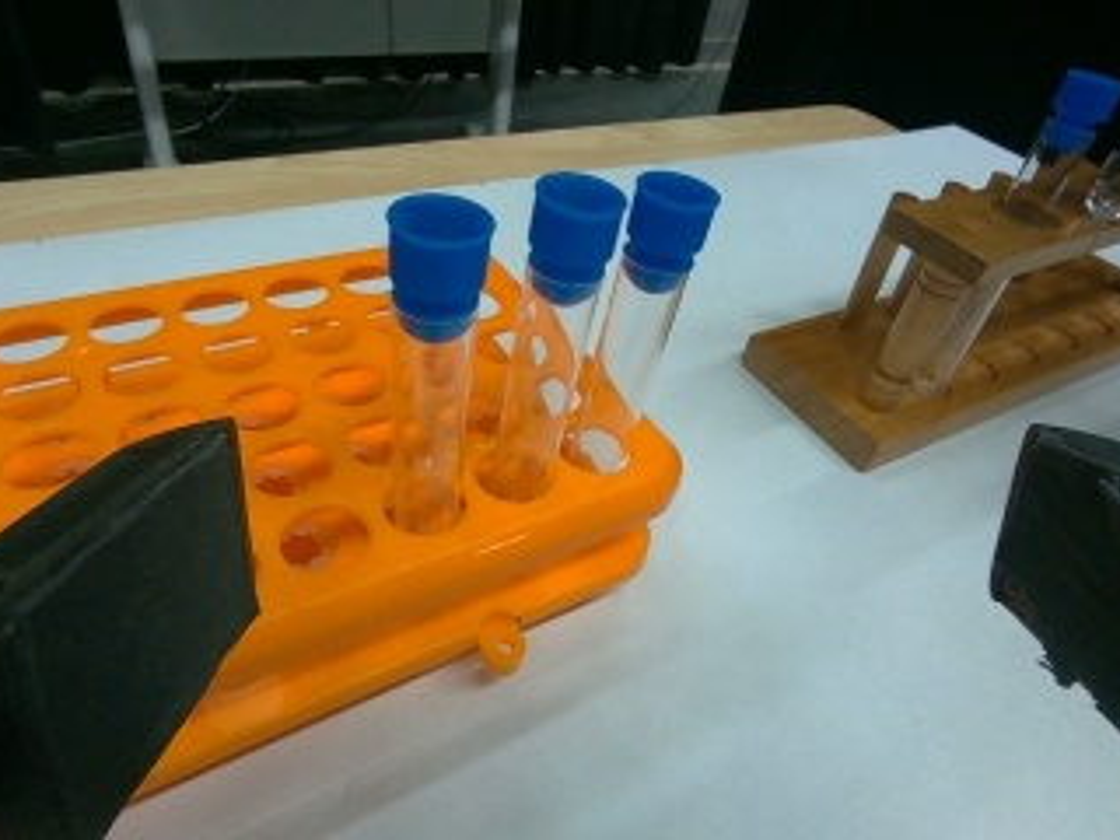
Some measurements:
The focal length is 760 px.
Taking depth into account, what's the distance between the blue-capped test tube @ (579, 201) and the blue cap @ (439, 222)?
About 27 millimetres, straight-line.
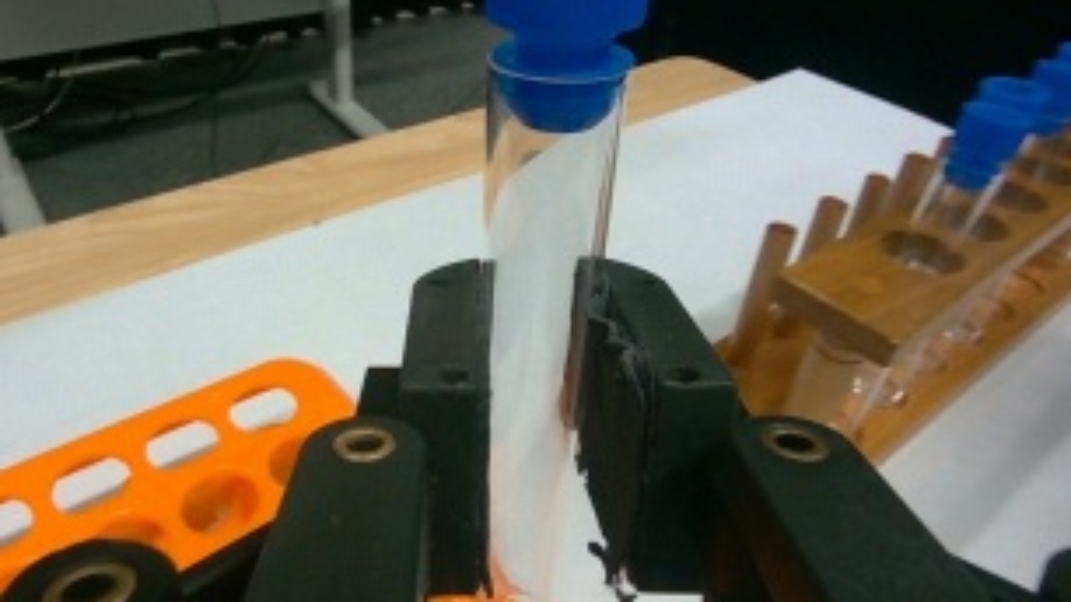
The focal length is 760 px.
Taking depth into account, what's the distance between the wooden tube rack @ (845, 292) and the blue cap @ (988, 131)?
About 54 millimetres, straight-line.
